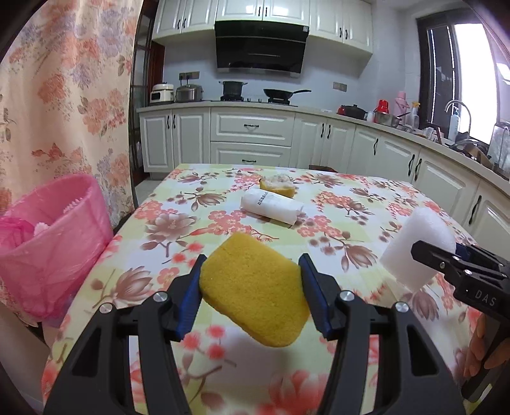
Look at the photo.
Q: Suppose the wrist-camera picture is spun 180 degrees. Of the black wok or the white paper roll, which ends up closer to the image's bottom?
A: The black wok
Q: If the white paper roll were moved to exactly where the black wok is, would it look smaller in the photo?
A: Yes
